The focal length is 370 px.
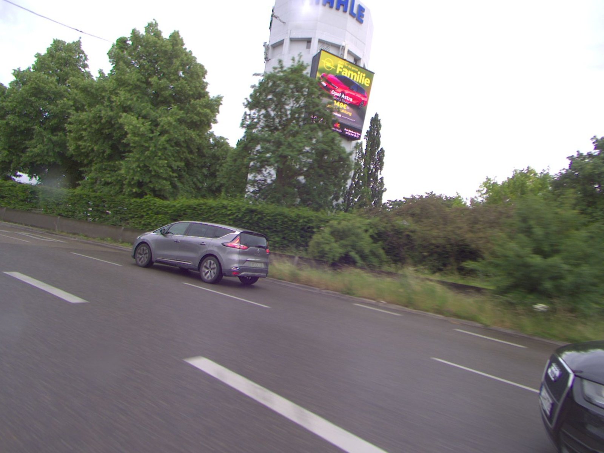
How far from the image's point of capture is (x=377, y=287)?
11.7m

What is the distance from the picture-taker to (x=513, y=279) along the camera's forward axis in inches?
400

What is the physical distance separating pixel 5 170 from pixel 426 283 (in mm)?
30648

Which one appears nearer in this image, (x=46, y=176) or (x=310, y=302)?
(x=310, y=302)

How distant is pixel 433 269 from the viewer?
16192 mm

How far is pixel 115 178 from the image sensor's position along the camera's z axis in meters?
21.5

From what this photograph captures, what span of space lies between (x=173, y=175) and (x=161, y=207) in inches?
89.5

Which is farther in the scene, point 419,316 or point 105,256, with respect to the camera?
point 105,256

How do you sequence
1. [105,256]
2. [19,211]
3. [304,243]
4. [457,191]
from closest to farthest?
1. [105,256]
2. [304,243]
3. [19,211]
4. [457,191]

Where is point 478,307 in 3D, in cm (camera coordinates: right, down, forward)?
(518, 227, 1059)

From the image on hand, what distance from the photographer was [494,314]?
389 inches

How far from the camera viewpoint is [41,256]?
37.4ft

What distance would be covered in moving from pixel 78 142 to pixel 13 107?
567cm

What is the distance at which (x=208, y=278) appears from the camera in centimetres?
1220

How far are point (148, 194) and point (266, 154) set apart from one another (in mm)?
7159

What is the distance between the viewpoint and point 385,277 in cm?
1396

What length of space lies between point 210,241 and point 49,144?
69.7 feet

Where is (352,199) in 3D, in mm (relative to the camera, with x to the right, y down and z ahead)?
(6333, -3305, 46488)

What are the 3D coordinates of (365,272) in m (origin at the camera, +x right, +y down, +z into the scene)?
(2.47, 1.71, 14.32)

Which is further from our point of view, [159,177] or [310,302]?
[159,177]

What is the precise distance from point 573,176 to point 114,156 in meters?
29.5

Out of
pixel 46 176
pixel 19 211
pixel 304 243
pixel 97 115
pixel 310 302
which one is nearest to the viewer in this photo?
pixel 310 302

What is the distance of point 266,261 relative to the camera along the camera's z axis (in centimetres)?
1052
